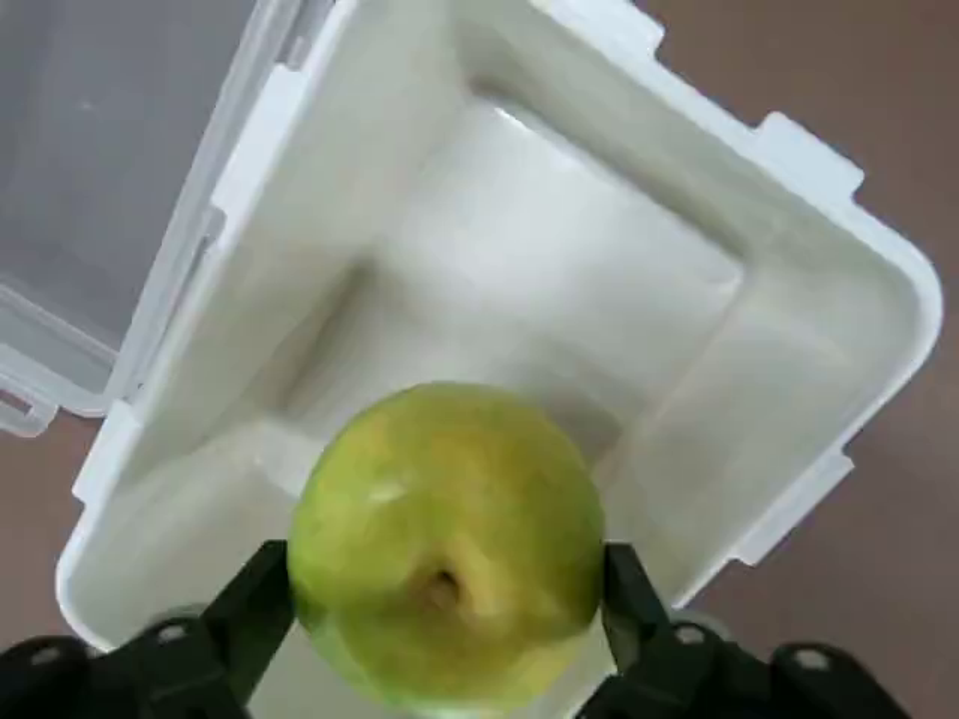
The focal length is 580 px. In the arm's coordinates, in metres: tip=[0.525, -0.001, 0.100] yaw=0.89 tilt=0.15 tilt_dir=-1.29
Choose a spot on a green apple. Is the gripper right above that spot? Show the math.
Green apple: at (444, 542)
Where the gripper would land: (451, 556)
Gap right in the image ≈ 0.004 m
Gap up in the image ≈ 0.024 m
Image right, in the arm's axes = (cos(yaw), sin(yaw)) = (cos(0.89), sin(0.89)) = (0.629, 0.777)
Image up, in the arm's axes = (-sin(yaw), cos(yaw)) = (-0.777, 0.629)
Move = gap right × image right + gap up × image up = 0.004 × (0.629, 0.777) + 0.024 × (-0.777, 0.629) = (-0.016, 0.018) m
Goal = tip + move = (0.525, -0.001) + (-0.016, 0.018) = (0.509, 0.017) m
Distance to move = √((-0.016)² + 0.018²) = 0.024 m
Lined up (within 0.02 m)? 0.024 ≥ 0.02, so no
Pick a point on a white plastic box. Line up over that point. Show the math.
White plastic box: at (838, 301)
Where the gripper would land: (451, 556)
Gap right in the image ≈ 0.101 m
Gap up in the image ≈ 0.066 m
Image right, in the arm's axes = (cos(yaw), sin(yaw)) = (cos(0.89), sin(0.89)) = (0.629, 0.777)
Image up, in the arm's axes = (-sin(yaw), cos(yaw)) = (-0.777, 0.629)
Move = gap right × image right + gap up × image up = 0.101 × (0.629, 0.777) + 0.066 × (-0.777, 0.629) = (0.012, 0.120) m
Goal = tip + move = (0.525, -0.001) + (0.012, 0.120) = (0.537, 0.119) m
Distance to move = √(0.012² + 0.120²) = 0.121 m
Lined up to begin with (within 0.02 m)? 0.121 ≥ 0.02, so no
